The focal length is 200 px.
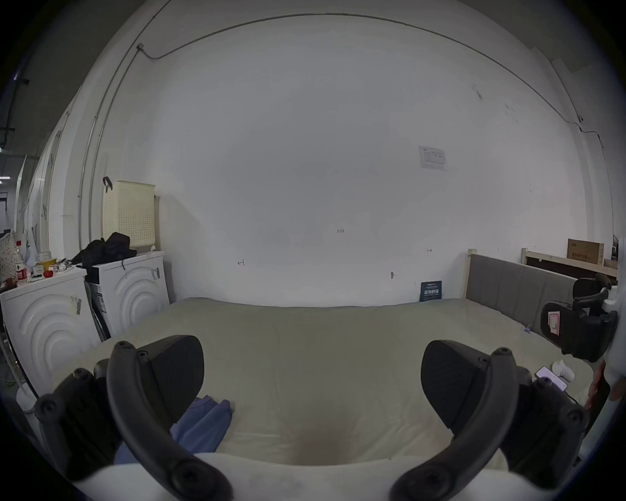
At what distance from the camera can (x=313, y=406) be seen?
415 mm

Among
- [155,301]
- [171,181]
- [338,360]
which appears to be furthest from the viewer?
[171,181]

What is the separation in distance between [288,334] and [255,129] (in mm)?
1240

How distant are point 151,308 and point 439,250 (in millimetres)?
1940

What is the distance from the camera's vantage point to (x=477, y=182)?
1.060 m

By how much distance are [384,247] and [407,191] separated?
39.3 cm

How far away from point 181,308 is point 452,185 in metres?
1.931

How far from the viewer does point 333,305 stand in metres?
1.194

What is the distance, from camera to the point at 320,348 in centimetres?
70.9

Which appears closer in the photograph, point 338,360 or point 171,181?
point 338,360

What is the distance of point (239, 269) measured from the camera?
1.197 metres

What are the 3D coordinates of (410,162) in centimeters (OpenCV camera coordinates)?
(63.3, -57.0, 107.8)

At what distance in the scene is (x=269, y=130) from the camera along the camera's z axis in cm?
109.3

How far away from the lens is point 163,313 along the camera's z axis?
2.846 feet

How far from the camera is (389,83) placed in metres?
1.009

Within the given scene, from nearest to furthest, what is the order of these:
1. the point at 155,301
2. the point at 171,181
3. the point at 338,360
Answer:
the point at 338,360 → the point at 155,301 → the point at 171,181

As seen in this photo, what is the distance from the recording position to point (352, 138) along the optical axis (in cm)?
107.9

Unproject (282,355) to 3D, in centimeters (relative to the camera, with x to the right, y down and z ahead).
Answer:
(-11.5, 39.2, 65.2)

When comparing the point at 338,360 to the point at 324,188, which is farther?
the point at 324,188

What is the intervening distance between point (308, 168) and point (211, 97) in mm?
1027

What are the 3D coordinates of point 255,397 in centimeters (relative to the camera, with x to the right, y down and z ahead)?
(-16.3, 41.7, 43.5)

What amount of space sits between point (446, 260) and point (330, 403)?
1.175 metres
